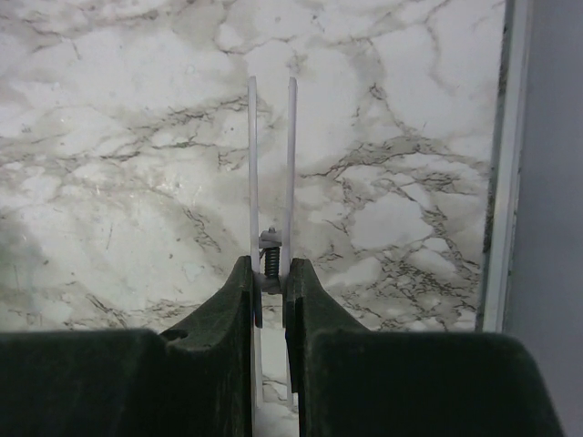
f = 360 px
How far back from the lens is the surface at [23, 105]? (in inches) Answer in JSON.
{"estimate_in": 10.6}
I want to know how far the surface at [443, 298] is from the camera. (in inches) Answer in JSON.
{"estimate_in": 10.4}
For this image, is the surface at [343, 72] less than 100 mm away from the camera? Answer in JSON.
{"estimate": false}
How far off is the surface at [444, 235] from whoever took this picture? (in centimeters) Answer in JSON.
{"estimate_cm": 26.0}
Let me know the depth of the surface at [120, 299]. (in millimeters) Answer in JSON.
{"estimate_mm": 276}
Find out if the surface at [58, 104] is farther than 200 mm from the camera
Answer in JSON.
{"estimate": true}
